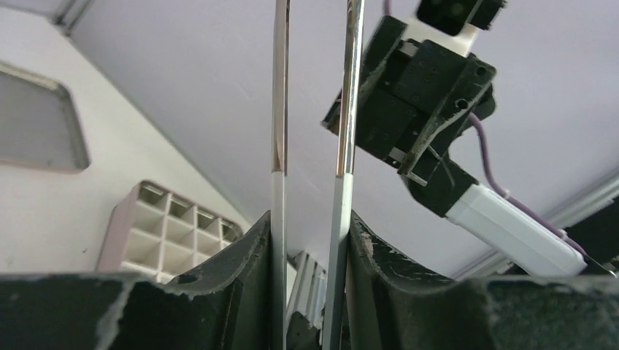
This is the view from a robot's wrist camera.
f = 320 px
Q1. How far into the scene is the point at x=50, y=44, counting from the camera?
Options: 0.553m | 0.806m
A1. 0.553m

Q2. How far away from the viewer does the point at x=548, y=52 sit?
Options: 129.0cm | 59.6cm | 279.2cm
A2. 59.6cm

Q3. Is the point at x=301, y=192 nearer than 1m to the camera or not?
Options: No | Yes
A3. Yes

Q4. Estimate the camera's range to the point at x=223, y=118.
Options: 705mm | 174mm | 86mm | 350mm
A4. 705mm

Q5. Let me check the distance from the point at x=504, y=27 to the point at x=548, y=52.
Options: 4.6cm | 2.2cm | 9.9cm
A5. 9.9cm

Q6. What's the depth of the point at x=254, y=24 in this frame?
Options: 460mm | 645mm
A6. 645mm

